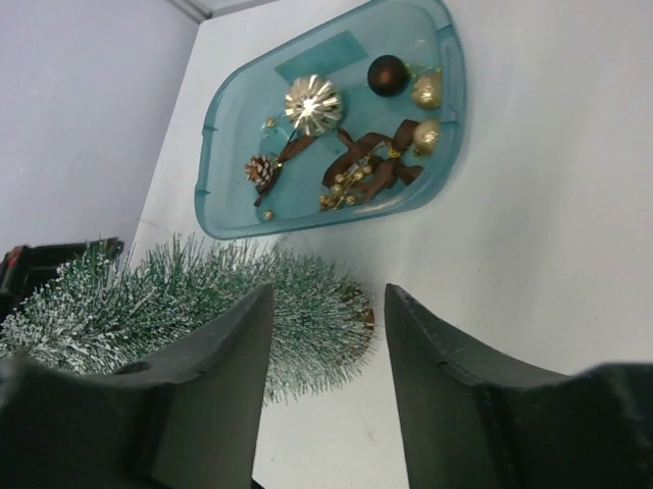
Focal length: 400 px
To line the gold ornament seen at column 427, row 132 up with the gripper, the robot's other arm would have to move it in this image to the left.
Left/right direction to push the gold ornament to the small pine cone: left.
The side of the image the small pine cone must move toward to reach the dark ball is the right.
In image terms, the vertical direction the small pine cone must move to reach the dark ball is up.
